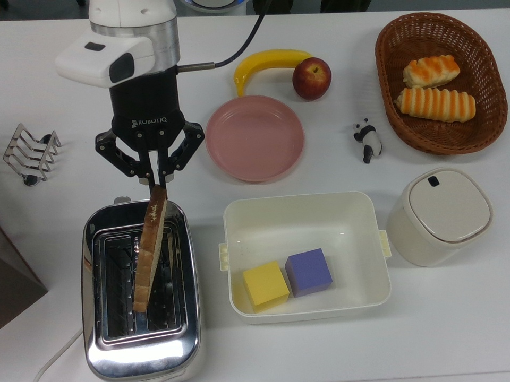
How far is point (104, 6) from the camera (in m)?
0.45
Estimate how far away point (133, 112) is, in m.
0.51
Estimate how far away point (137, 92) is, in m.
0.50
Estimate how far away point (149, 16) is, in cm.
45.2
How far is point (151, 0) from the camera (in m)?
0.45
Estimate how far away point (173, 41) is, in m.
0.49
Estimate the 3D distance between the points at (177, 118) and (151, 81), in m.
0.07
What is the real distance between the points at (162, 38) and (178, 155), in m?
0.17
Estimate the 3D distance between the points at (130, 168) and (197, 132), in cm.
9.2
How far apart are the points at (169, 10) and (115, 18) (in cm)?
5.5
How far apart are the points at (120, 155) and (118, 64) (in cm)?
14.6
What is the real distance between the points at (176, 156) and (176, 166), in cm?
1.5
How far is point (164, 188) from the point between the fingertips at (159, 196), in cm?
2.3
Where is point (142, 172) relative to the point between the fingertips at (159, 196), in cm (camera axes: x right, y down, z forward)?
-1.2, -3.0, -4.0
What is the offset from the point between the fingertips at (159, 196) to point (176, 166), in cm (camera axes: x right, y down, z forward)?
2.7, -3.7, -3.2
